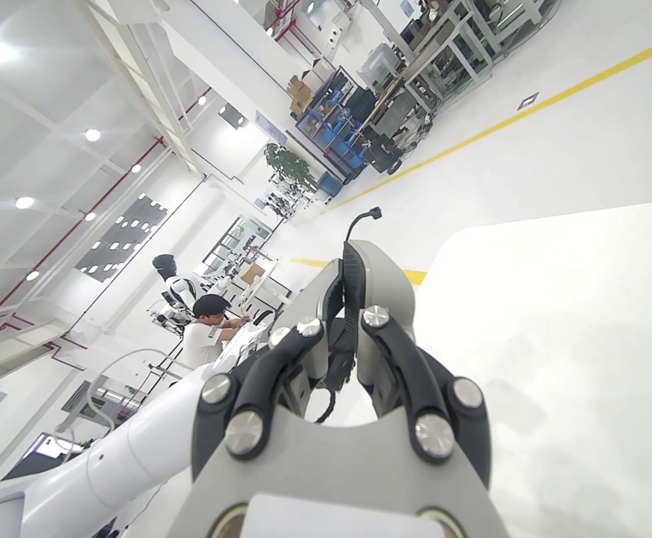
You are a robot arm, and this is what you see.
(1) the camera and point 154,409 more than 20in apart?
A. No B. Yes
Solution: A. No
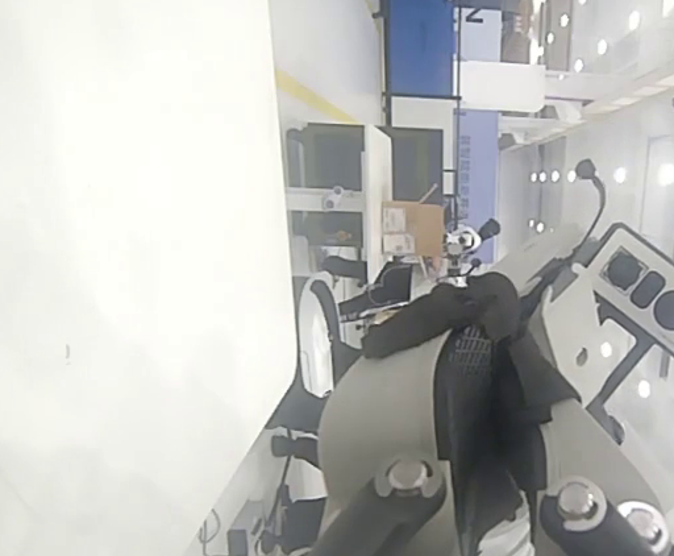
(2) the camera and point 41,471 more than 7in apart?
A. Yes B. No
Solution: A. Yes
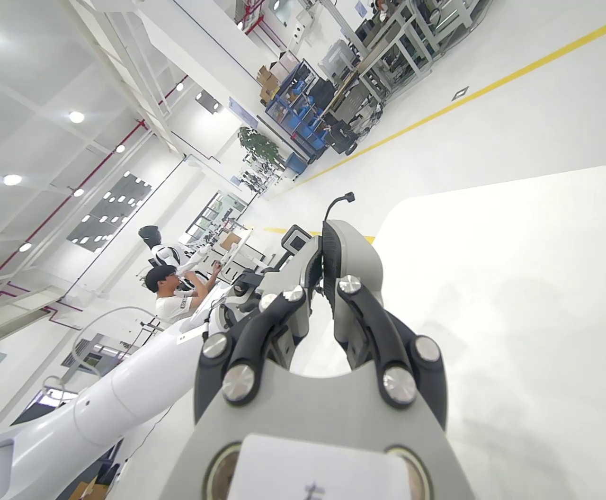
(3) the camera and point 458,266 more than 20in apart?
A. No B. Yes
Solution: A. No
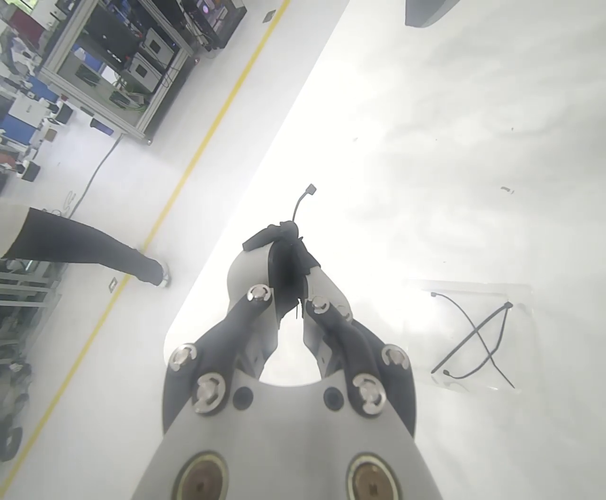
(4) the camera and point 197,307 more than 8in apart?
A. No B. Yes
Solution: B. Yes
